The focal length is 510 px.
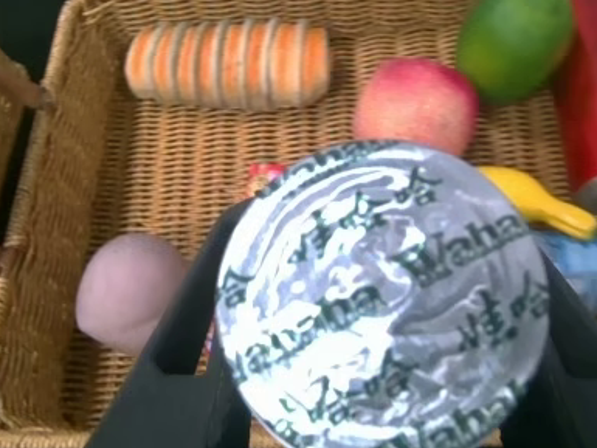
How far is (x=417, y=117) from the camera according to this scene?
0.910 ft

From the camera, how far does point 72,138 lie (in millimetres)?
336

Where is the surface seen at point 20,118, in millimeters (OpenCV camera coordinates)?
(-217, -82, 407)

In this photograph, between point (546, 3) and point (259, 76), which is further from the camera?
point (259, 76)

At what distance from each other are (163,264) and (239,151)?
106mm

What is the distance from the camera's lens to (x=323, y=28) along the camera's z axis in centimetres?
34.5

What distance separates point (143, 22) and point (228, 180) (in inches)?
5.50

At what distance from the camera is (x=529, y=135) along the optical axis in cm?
33.1

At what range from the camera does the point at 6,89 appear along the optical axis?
1.002 feet

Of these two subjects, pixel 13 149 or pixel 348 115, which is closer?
pixel 348 115

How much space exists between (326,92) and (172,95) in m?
0.11

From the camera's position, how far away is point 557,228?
25.4 cm

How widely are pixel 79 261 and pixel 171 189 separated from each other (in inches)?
2.95

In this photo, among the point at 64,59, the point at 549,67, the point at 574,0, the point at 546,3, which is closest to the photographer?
the point at 546,3

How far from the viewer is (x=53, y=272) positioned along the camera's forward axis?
0.30 m

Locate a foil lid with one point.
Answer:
[380,306]

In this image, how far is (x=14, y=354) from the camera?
0.27 meters

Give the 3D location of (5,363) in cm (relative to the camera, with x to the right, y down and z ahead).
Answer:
(-14.9, 7.1, 26.2)
